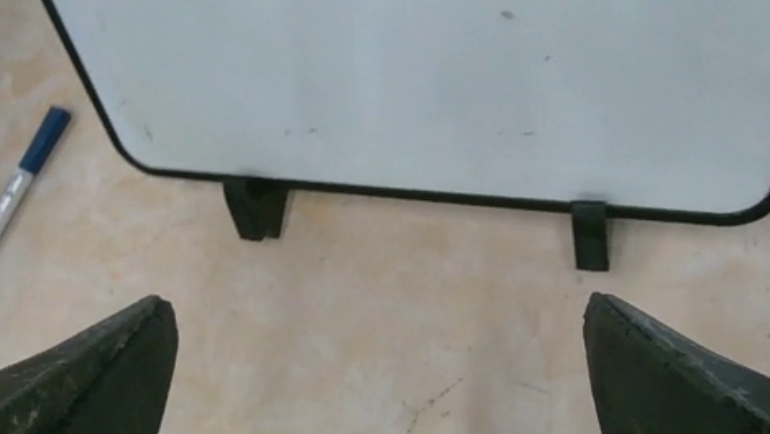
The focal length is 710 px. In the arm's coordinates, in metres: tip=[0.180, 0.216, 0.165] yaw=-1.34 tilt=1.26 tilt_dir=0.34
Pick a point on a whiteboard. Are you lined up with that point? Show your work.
Whiteboard: pixel (435, 2)
Spot straight below the gripper: (515, 397)
Error right in the image ~ -0.001 m
Error up in the image ~ 0.118 m
Image right, in the arm's axes = (cos(yaw), sin(yaw)) = (cos(-1.34), sin(-1.34)) = (0.229, -0.973)
Image up, in the arm's axes = (-sin(yaw), cos(yaw)) = (0.973, 0.229)
Move = error right * image right + error up * image up = -0.001 * (0.229, -0.973) + 0.118 * (0.973, 0.229) = (0.115, 0.028) m
Goal = tip + move = (0.180, 0.216) + (0.115, 0.028) = (0.295, 0.244) m
Distance to move = sqrt(0.115**2 + 0.028**2) = 0.118 m
Lined up (within 0.02 m)? 0.118 >= 0.02, so no
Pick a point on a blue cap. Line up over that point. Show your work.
Blue cap: pixel (58, 117)
Spot straight below the gripper: (515, 397)
Error right in the image ~ -0.255 m
Error up in the image ~ 0.166 m
Image right, in the arm's axes = (cos(yaw), sin(yaw)) = (cos(-1.34), sin(-1.34)) = (0.229, -0.973)
Image up, in the arm's axes = (-sin(yaw), cos(yaw)) = (0.973, 0.229)
Move = error right * image right + error up * image up = -0.255 * (0.229, -0.973) + 0.166 * (0.973, 0.229) = (0.103, 0.286) m
Goal = tip + move = (0.180, 0.216) + (0.103, 0.286) = (0.283, 0.502) m
Distance to move = sqrt(0.103**2 + 0.286**2) = 0.304 m
Already lined up (within 0.02 m)? 0.304 >= 0.02, so no
